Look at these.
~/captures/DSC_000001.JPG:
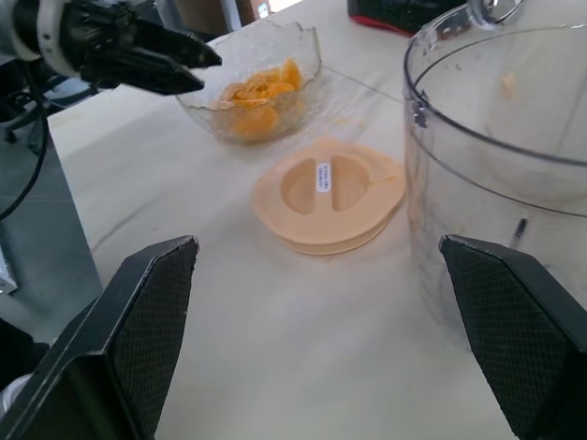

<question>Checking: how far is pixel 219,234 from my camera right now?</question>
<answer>~0.341 m.</answer>
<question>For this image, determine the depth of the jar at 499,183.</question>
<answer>~0.121 m.</answer>
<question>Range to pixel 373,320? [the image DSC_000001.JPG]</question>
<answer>~0.261 m.</answer>
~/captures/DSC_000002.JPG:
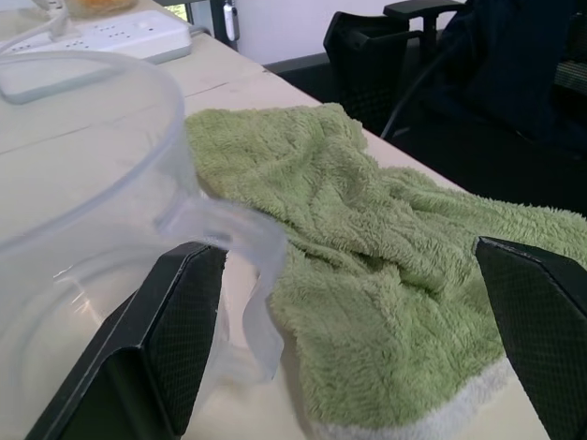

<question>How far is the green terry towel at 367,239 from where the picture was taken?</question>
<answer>~0.162 m.</answer>
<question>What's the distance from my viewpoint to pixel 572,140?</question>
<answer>~0.748 m.</answer>
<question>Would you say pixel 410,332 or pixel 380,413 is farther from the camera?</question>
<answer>Pixel 410,332.</answer>
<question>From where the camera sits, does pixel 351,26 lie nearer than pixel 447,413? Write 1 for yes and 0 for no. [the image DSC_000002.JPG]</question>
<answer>0</answer>
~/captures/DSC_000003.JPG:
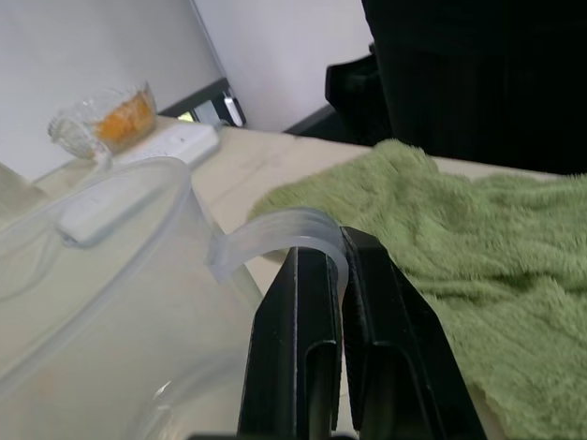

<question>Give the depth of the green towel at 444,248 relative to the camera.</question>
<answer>~0.163 m.</answer>
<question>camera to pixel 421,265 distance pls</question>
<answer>~0.164 m.</answer>
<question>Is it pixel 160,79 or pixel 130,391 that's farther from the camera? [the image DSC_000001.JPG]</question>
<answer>Pixel 160,79.</answer>
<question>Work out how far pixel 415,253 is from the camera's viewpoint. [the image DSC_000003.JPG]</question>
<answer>~0.170 m.</answer>
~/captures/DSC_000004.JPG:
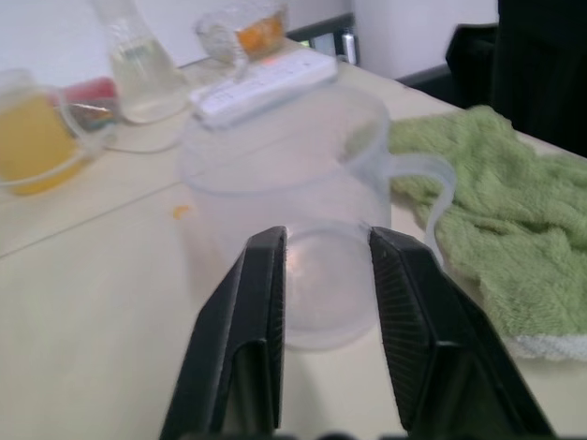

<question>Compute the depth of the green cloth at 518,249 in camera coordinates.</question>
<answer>~0.186 m.</answer>
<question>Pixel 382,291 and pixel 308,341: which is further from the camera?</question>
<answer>Pixel 308,341.</answer>
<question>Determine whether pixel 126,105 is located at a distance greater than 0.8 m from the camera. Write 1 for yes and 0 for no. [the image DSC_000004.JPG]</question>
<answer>0</answer>
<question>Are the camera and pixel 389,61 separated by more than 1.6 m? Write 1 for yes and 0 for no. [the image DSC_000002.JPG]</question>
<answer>0</answer>
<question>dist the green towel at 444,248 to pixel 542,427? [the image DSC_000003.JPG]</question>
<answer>~0.074 m.</answer>
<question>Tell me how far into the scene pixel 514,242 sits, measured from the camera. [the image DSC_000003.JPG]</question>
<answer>~0.154 m.</answer>
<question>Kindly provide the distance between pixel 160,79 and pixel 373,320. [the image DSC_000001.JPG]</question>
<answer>~0.227 m.</answer>
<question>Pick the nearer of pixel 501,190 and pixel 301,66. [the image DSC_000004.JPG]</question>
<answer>Pixel 501,190.</answer>
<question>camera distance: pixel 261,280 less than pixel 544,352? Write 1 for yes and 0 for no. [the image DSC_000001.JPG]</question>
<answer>0</answer>
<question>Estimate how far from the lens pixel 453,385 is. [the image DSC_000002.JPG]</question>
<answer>~0.134 m.</answer>
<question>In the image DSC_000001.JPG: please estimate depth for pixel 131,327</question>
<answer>~0.062 m.</answer>
